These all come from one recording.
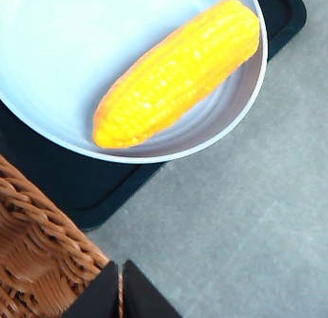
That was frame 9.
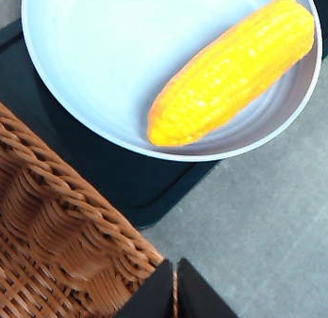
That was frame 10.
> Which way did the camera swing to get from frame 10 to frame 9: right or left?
Right
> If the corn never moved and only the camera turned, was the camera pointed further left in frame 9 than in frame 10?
No
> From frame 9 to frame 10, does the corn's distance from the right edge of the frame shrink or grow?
Shrink
